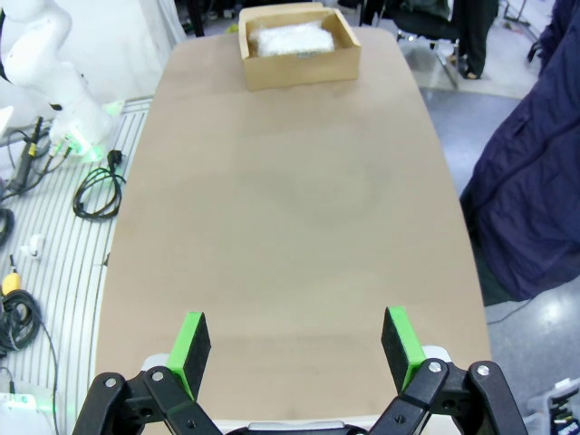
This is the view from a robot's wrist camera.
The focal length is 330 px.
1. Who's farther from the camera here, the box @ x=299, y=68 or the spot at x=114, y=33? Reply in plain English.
The spot at x=114, y=33 sits farther back.
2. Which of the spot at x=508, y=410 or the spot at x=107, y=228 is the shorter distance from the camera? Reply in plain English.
The spot at x=508, y=410 is closest.
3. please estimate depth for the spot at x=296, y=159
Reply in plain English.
Its depth is about 22.5 inches.
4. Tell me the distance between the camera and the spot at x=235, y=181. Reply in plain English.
The camera is 21.9 inches from the spot at x=235, y=181.
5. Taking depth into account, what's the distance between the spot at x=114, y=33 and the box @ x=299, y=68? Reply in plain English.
I'd say 60.1 inches.
